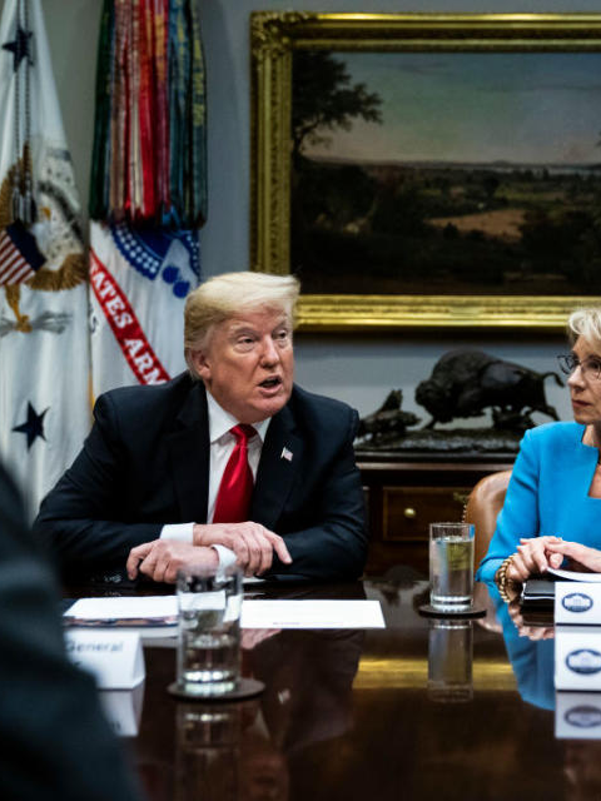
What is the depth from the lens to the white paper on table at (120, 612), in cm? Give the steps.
Edge pixels: (63, 614), (177, 612)
Actual size parallel to the image plane ~ 20.8 cm
Apparent size = sqrt((177 - 63)**2 + (614 - 612)**2) = 114 px
Focal length ~ 1140 px
Distance = focal length * actual size / apparent size = 1140 * 20.8 / 114 = 208.0 cm
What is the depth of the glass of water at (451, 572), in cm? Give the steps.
Edge pixels: (451, 522), (451, 613)
Actual size parallel to the image plane ~ 17.5 cm
Apparent size = 613 - 522 = 91 px
Distance = focal length * actual size / apparent size = 1140 * 17.5 / 91 = 219.2 cm
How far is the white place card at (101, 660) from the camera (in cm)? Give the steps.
Edge pixels: (69, 654), (143, 654)
Actual size parallel to the image plane ~ 10.2 cm
Apparent size = 143 - 69 = 74 px
Distance = focal length * actual size / apparent size = 1140 * 10.2 / 74 = 157.1 cm
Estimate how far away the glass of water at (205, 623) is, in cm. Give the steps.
Edge pixels: (209, 568), (209, 696)
Actual size parallel to the image plane ~ 17.4 cm
Apparent size = 696 - 568 = 128 px
Distance = focal length * actual size / apparent size = 1140 * 17.4 / 128 = 155.0 cm
